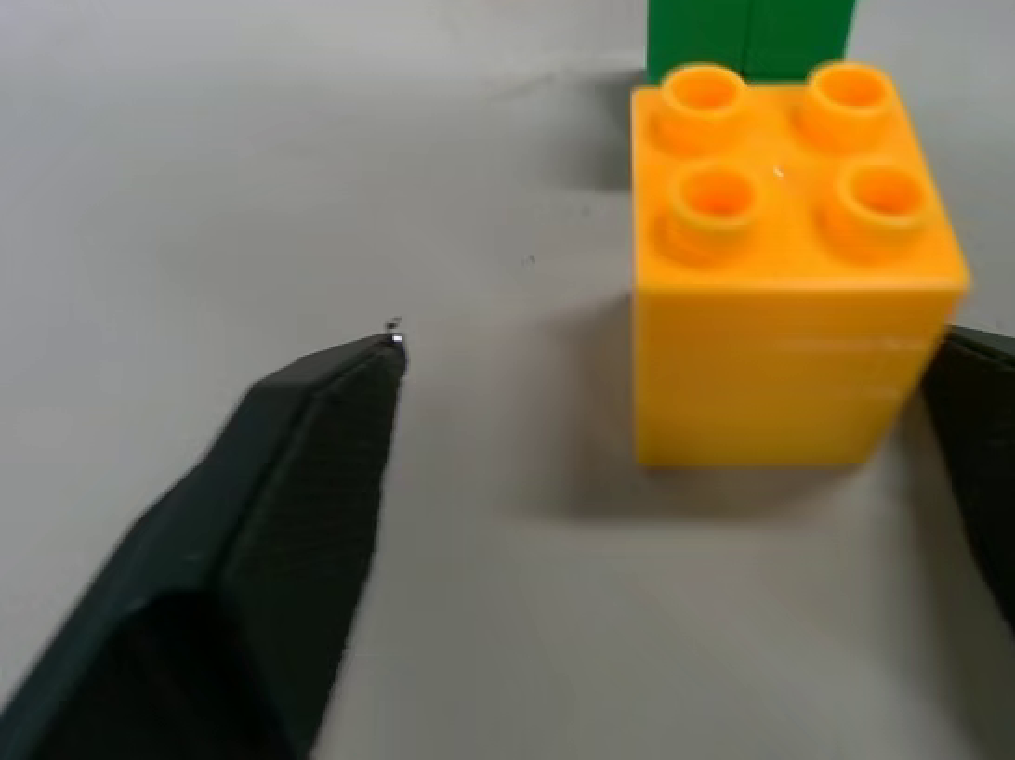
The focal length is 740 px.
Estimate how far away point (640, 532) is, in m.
0.095
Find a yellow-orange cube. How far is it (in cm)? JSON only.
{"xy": [804, 277], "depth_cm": 6.8}
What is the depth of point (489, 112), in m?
0.149
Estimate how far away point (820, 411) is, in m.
0.083
